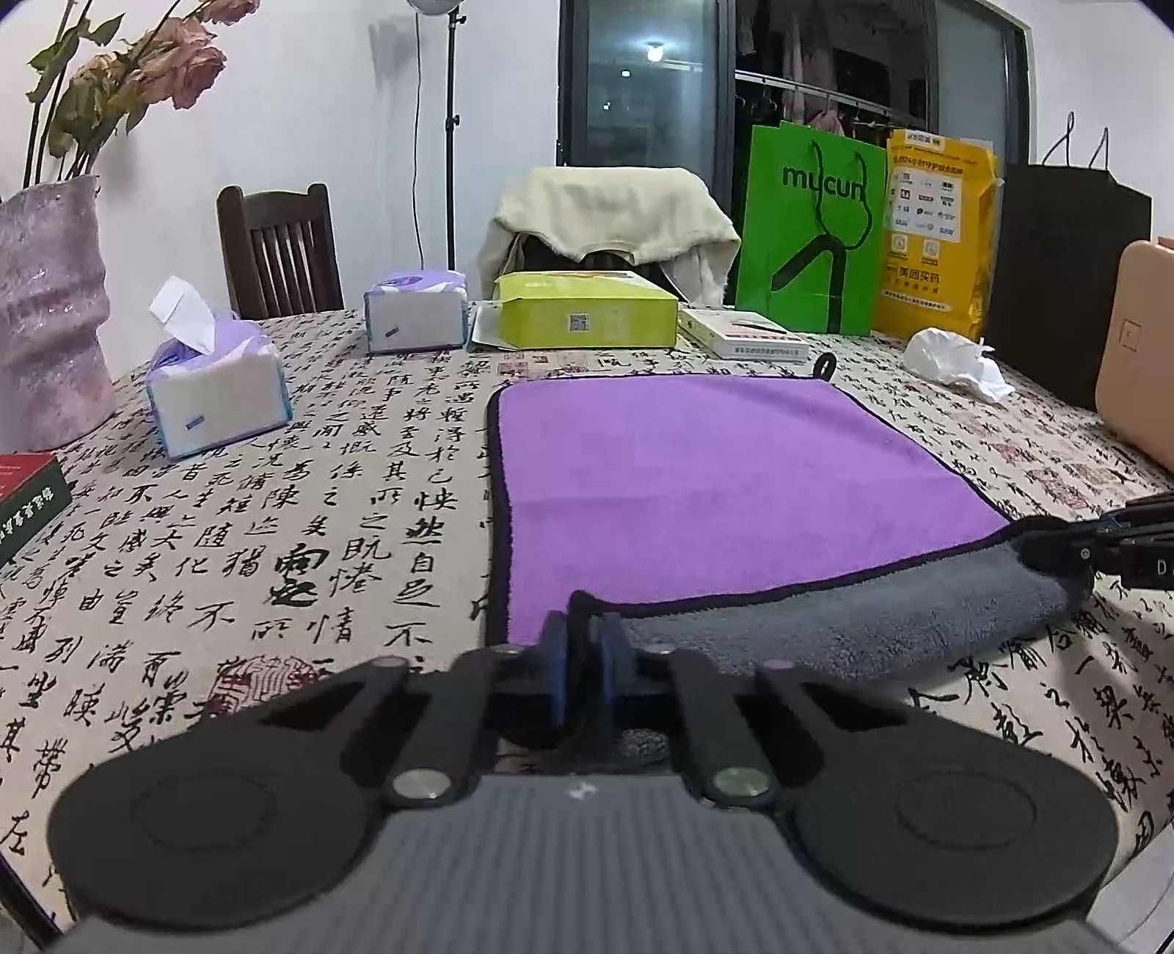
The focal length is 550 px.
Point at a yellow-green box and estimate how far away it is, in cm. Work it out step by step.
Pixel: (548, 310)
Edges: (500, 310), (676, 310)
Size in the image = 676 - 500 = 176 px
Physical size ≈ 16.6 cm
Distance from the camera = focal length × physical size / size in the image = 550 × 16.6 / 176 = 51.9 cm
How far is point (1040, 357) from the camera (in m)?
0.551
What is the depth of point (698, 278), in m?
1.392
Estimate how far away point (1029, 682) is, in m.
0.152
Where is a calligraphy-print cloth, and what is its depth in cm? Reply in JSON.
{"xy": [193, 588], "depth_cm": 19.4}
